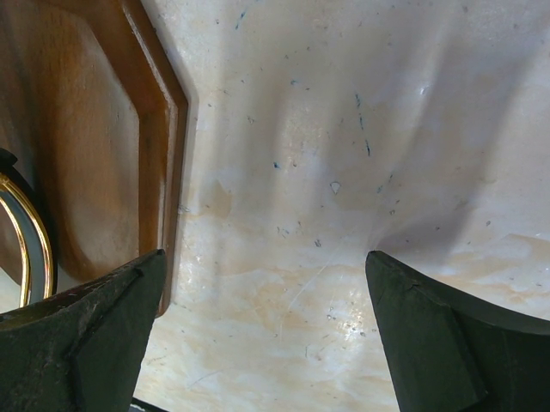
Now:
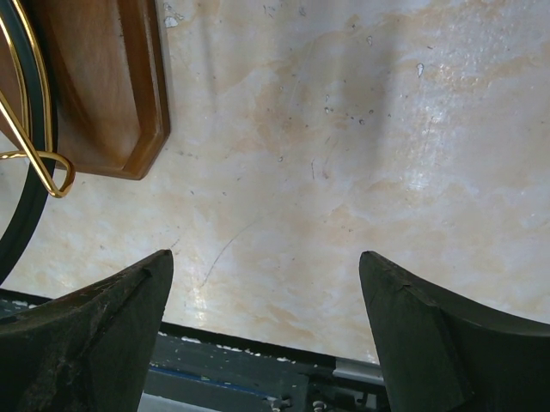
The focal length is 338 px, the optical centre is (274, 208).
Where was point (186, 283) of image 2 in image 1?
[168, 385]
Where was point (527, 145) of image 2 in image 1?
hidden
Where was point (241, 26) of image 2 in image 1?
[251, 234]
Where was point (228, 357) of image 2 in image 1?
out of view
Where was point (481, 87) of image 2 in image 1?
hidden
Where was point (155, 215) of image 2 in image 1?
hidden
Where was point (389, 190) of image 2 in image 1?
[380, 383]
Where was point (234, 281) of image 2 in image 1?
[215, 396]
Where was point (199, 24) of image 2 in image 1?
[206, 220]
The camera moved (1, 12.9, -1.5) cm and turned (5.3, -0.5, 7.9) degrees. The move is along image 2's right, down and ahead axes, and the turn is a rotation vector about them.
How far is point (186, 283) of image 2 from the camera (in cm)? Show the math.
In image 1: (168, 385)
Lens distortion: small
Without the rotation = (168, 385) rotated by (-5.3, 0.5, -7.9) degrees = (194, 440)
Parallax in y = 440 - 283 = 157 px
Pixels from centre = 440 - 208 = 232 px
Depth = (focal length × move down - pixels from centre × move ahead) / parallax = (338 × 12.9 - 232 × (-1.5)) / 157 = (4360.2 - (-348)) / 157 = 4708.2 / 157 = 30.0 cm
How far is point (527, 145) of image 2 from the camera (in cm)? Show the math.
In image 1: hidden, so can't triangulate
Estimated depth ≈ 18.1 cm
